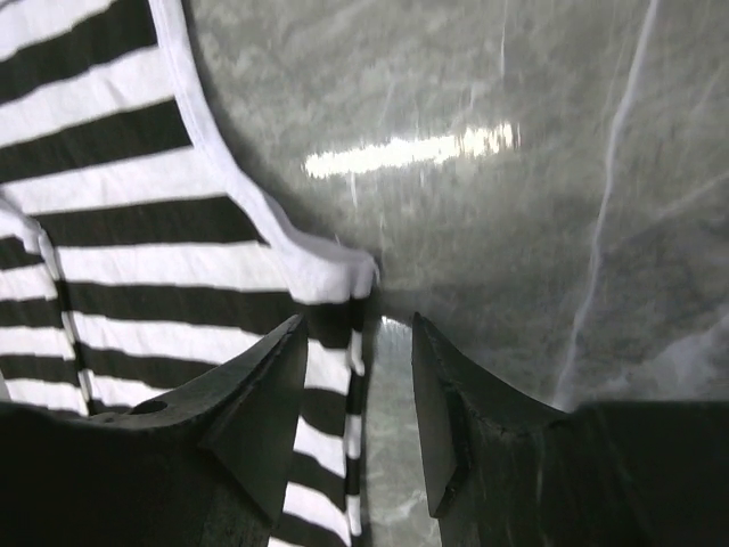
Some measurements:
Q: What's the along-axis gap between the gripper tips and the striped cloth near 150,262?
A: around 5.2 centimetres
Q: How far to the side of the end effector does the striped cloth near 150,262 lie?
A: 9.8 centimetres to the left
